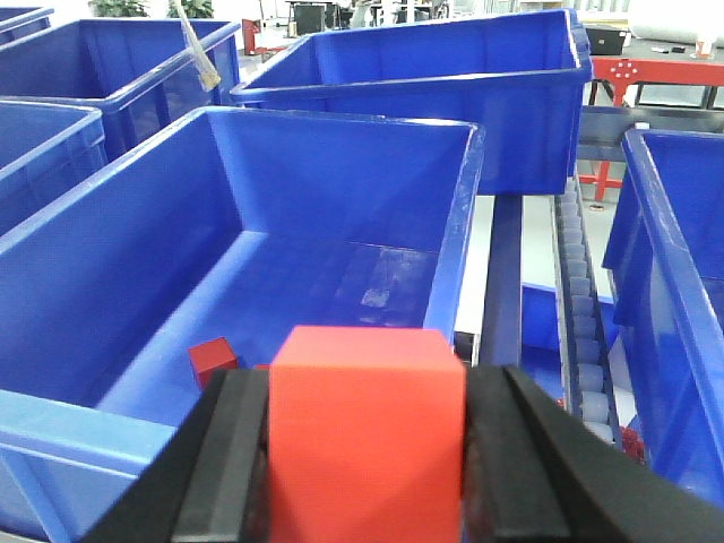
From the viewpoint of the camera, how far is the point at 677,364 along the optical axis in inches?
15.52

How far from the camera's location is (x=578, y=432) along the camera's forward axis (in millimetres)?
82

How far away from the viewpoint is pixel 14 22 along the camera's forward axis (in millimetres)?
1064

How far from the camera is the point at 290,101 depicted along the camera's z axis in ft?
2.45

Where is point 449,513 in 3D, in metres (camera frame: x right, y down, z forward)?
(0.015, 0.045, 0.097)

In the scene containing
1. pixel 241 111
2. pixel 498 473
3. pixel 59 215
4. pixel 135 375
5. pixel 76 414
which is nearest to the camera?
pixel 498 473

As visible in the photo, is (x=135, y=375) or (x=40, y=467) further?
(x=135, y=375)

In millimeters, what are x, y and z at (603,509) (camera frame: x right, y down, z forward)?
(28, 29, 64)

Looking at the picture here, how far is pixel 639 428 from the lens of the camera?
1.596 ft

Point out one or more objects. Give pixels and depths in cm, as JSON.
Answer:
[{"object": "blue crate", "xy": [339, 226], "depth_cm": 71.3}, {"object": "roller track", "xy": [589, 341], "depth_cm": 57.7}, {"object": "smaller-looking dark red cube", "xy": [212, 360], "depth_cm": 50.8}]

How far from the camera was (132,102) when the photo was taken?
737mm

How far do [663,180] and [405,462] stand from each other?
0.60m

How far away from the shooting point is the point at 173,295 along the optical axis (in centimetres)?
62.7

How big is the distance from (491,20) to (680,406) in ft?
2.54

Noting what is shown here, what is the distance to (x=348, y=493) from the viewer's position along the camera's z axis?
0.310ft

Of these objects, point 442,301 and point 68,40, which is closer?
point 442,301

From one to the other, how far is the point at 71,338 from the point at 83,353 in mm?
21

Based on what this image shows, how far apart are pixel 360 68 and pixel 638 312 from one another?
706 millimetres
